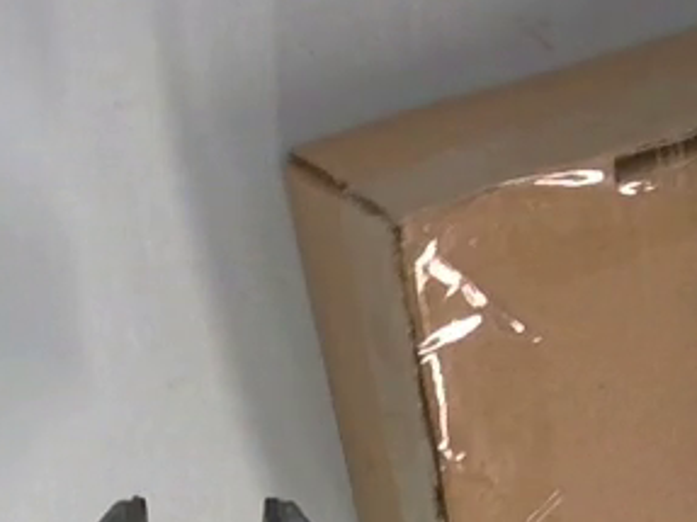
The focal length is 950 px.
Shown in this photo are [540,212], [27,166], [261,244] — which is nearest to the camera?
[540,212]

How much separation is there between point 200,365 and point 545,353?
0.078 metres

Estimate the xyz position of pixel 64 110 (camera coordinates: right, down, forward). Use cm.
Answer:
(-5.4, -2.9, 18.1)

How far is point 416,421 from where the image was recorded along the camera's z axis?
0.515 feet

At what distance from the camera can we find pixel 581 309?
15.8cm

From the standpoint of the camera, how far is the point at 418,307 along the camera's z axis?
5.83 inches

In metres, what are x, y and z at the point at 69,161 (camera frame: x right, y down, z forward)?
(-0.054, -0.020, 0.184)

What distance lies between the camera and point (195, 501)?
0.211m

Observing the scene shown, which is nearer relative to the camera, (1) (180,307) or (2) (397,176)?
(2) (397,176)

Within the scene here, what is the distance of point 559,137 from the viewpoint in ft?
0.546

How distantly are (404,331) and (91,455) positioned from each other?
0.283ft

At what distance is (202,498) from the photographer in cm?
21.1

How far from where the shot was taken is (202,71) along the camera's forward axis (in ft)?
0.618

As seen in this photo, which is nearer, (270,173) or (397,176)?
(397,176)

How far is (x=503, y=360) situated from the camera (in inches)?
6.12

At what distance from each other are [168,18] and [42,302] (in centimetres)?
6.1

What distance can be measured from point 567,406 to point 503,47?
83mm

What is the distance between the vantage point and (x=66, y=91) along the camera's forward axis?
0.180m

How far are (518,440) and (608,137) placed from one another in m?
0.051

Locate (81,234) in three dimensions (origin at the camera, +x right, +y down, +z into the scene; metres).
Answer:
(-0.054, -0.006, 0.188)

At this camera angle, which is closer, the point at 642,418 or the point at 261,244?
the point at 642,418

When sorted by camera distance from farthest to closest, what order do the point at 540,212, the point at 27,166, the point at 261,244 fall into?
the point at 261,244, the point at 27,166, the point at 540,212

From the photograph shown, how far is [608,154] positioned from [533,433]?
0.046m
